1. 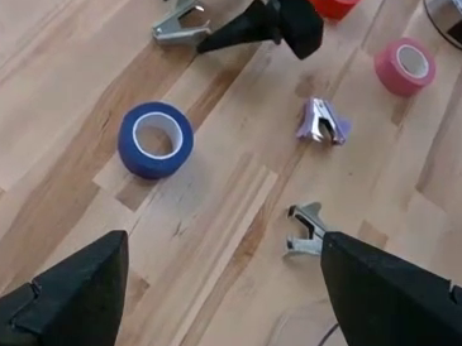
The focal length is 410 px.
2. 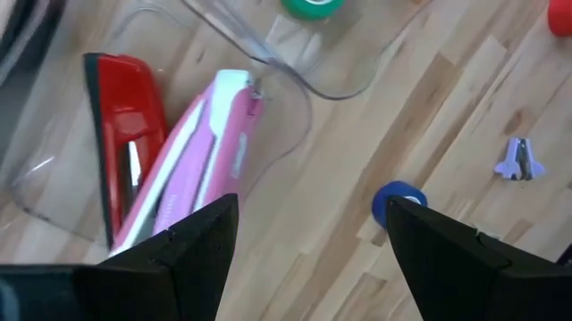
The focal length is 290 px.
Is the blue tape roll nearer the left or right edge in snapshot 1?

left

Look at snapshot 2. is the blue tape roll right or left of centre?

right

